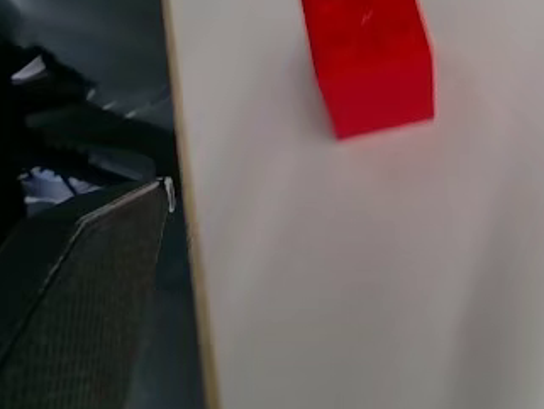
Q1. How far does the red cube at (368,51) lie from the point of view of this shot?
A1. I'd estimate 6.6 inches.

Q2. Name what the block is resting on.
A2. A white tabletop

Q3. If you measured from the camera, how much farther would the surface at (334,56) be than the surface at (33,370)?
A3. I'd say 4.1 inches.

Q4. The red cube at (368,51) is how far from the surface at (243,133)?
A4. Around 2.2 inches, point to point.

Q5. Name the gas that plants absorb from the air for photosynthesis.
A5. Carbon dioxide

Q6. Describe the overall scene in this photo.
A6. A bright red block sits on a smooth white surface with a thin tan edge. To the left, beyond the edge, is a dark, cluttered area with a dark, mesh-textured object in the lower corner. The picture is slightly blurry.

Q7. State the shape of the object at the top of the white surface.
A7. Box-like, like a cube

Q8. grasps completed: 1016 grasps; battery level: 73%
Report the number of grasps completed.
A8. 1016 grasps

